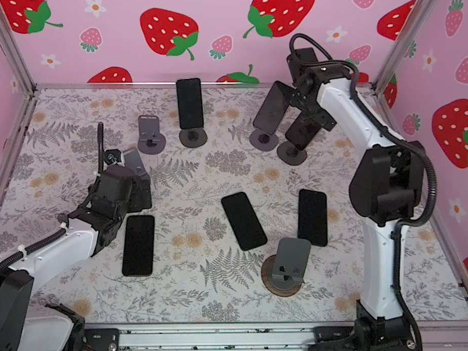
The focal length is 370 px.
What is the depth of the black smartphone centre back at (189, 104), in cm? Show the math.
Opposite edges: (188, 78), (190, 129)
Actual size ≈ 14.5 cm
Size in the image = √((190 − 188)² + (129 − 78)²) = 51 px
Depth = focal length × actual size / size in the image = 370 × 14.5 / 51 = 105.2 cm
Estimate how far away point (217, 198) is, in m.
0.974
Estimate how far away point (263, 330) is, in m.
0.782
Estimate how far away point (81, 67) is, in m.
1.222
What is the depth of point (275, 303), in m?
0.813
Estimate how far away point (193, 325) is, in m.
0.785
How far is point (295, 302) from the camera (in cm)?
81.4
